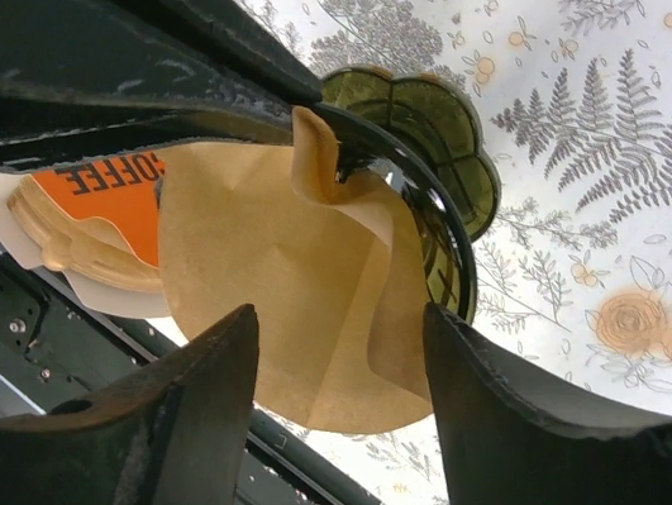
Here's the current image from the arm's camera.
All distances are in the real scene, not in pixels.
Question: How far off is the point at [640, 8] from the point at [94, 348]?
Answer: 51.4 cm

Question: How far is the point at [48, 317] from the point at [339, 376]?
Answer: 43.5 cm

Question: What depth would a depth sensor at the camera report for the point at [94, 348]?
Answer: 47.7 cm

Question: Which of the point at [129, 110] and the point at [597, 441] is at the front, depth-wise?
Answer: The point at [597, 441]

